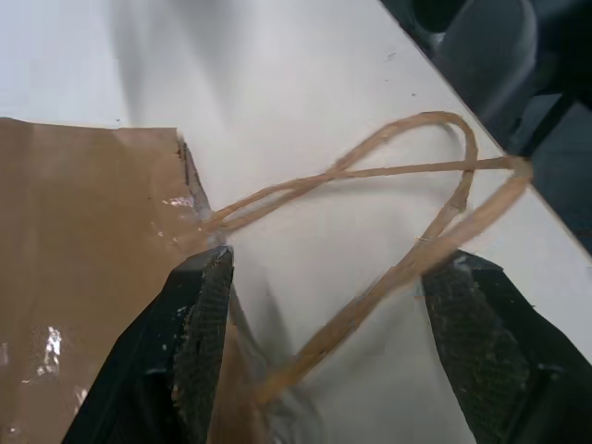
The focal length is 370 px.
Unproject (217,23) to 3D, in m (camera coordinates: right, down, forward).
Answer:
(-0.043, -0.110, 0.198)

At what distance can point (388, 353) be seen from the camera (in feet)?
0.319

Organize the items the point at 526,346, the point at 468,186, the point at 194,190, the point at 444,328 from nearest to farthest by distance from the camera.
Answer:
the point at 526,346 → the point at 444,328 → the point at 468,186 → the point at 194,190

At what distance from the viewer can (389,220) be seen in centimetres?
11.8

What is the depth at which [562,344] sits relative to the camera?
62 mm

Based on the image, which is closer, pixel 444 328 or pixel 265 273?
pixel 444 328

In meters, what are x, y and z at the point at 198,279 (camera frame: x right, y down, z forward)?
(-0.021, 0.012, 0.077)

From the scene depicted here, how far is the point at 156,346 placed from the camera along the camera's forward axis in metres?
0.061

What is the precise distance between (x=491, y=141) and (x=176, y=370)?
10.9cm

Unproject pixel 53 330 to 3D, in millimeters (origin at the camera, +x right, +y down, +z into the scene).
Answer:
(-73, 32, 108)

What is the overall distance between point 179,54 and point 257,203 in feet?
0.385

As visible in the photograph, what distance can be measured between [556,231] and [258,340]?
0.094 m

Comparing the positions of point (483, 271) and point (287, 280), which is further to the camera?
point (287, 280)

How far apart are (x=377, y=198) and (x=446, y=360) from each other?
0.186ft

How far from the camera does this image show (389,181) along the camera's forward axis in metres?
0.123

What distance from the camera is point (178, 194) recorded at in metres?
0.140

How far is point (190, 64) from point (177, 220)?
0.342 feet

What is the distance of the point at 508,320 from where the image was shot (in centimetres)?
6.5

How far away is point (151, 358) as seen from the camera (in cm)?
5.9

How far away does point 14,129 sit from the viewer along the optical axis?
0.456 ft

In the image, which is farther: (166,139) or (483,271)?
(166,139)

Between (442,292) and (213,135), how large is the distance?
0.395 feet

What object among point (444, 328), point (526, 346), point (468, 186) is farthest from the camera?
point (468, 186)
